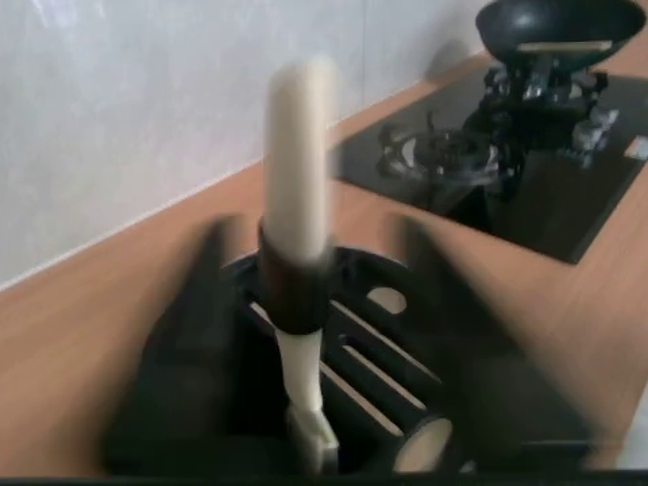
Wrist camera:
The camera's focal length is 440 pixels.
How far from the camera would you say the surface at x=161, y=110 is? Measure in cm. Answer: 57.2 cm.
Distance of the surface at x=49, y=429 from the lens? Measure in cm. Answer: 33.3 cm.
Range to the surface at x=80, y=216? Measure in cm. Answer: 54.1 cm.
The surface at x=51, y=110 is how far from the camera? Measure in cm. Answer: 46.5 cm.
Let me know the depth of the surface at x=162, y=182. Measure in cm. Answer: 61.9 cm.
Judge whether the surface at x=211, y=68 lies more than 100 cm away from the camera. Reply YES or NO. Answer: NO.
